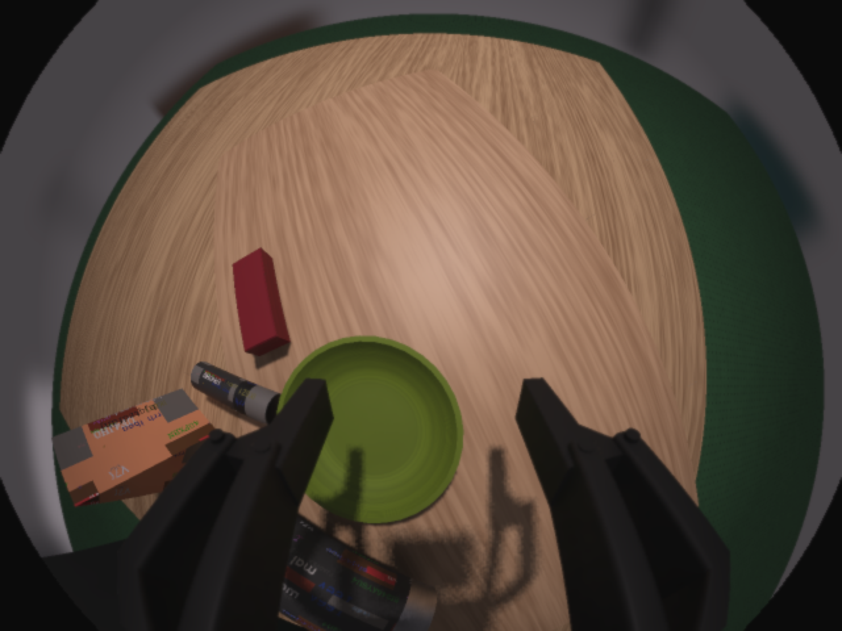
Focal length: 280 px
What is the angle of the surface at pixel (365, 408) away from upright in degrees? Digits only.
90

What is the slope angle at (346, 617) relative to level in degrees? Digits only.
27

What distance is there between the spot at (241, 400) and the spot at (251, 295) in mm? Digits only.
65

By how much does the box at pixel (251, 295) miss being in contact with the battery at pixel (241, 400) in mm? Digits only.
16

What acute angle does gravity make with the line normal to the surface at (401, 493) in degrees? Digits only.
42

